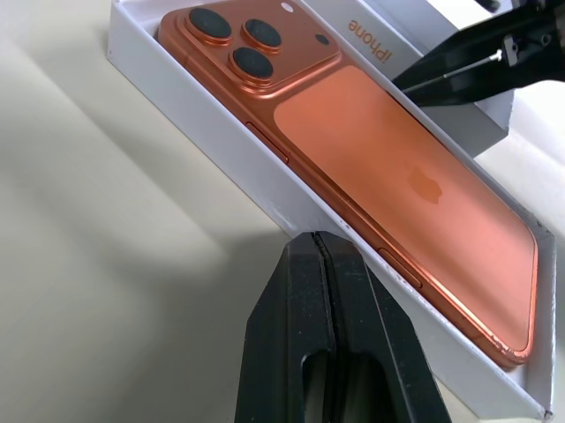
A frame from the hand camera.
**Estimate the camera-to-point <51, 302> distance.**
approx. 7.3 centimeters

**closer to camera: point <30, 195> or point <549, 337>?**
point <30, 195>

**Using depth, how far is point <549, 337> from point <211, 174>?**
approx. 11.7 centimeters

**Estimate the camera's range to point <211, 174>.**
approx. 10.8 centimeters

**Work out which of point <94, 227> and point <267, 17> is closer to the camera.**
point <94, 227>

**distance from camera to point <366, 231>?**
approx. 9.7 centimeters

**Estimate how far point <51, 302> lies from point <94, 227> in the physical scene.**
approx. 1.9 centimeters

